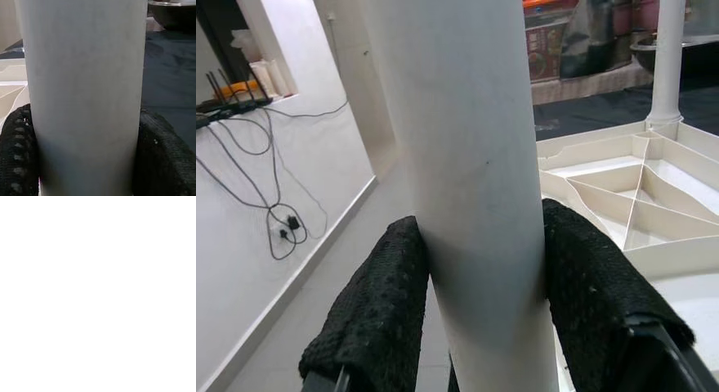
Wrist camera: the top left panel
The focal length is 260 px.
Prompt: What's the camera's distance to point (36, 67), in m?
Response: 0.068 m

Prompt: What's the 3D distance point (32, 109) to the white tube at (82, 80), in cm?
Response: 2.0 cm

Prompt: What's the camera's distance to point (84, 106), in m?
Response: 0.066 m

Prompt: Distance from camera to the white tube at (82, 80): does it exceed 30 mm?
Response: yes

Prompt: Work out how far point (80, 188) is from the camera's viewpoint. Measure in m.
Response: 0.077 m

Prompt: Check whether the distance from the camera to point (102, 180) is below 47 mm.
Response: no

